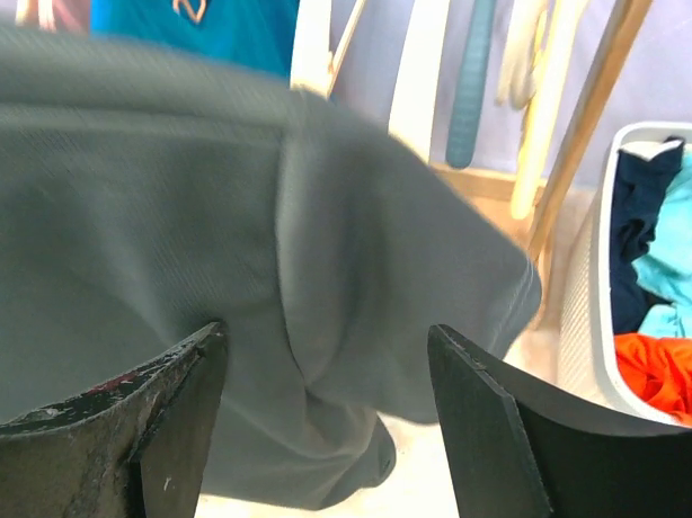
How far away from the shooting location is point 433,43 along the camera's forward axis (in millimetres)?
235

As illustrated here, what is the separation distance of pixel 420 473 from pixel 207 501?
25.8 cm

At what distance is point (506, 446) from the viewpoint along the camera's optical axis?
0.253 ft

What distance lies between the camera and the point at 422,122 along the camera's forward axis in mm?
242

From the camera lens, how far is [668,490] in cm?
4.5

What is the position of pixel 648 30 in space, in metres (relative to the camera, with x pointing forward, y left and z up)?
(0.551, -0.374, 0.282)

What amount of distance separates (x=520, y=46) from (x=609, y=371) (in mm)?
278

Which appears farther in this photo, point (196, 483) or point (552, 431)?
point (196, 483)

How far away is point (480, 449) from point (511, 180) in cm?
66.9

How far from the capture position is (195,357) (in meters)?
0.109

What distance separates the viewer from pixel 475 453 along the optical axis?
93 mm

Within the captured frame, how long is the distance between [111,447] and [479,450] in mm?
69

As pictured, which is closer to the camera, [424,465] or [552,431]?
[552,431]

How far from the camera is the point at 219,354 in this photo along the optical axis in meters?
0.128

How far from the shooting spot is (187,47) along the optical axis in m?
0.407

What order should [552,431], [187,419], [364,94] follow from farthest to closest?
1. [364,94]
2. [187,419]
3. [552,431]

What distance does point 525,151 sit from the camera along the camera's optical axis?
0.758 feet

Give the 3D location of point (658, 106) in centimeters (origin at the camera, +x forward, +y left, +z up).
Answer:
(61.8, -43.6, 21.3)

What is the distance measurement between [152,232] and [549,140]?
19.7 centimetres

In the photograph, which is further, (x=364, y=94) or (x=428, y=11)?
(x=364, y=94)

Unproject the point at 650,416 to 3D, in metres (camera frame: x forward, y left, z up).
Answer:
(0.343, -0.239, -0.123)

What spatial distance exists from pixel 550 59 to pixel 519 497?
21.4 centimetres

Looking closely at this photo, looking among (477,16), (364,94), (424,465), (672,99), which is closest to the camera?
(477,16)
